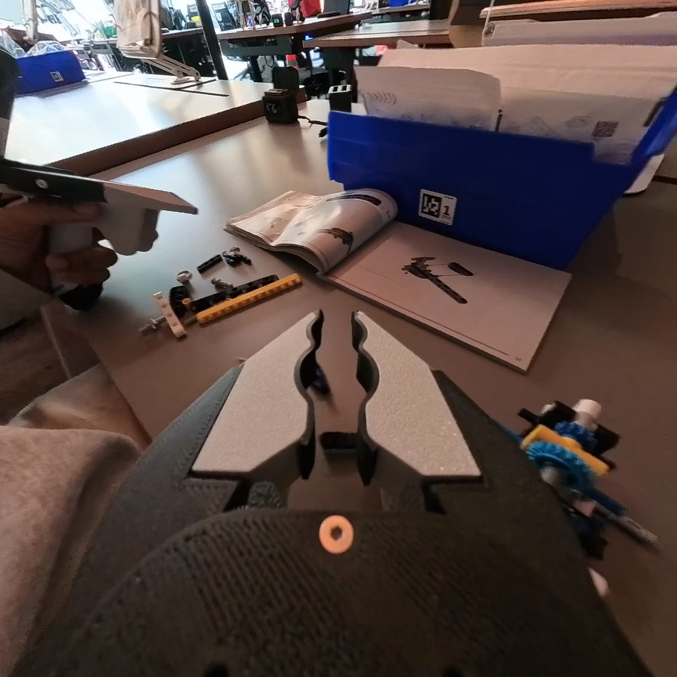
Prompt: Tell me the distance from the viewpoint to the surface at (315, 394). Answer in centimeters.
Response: Its depth is about 20.3 centimeters.

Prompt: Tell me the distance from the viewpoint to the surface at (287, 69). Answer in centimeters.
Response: Its depth is about 62.8 centimeters.

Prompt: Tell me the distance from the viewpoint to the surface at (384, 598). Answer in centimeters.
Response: Its depth is about 4.3 centimeters.

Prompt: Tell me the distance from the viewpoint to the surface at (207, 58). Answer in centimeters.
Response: Its depth is about 356.8 centimeters.

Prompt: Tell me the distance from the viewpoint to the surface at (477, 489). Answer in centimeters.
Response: Its depth is about 6.1 centimeters.

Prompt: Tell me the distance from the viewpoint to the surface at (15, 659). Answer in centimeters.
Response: Its depth is about 10.7 centimeters.

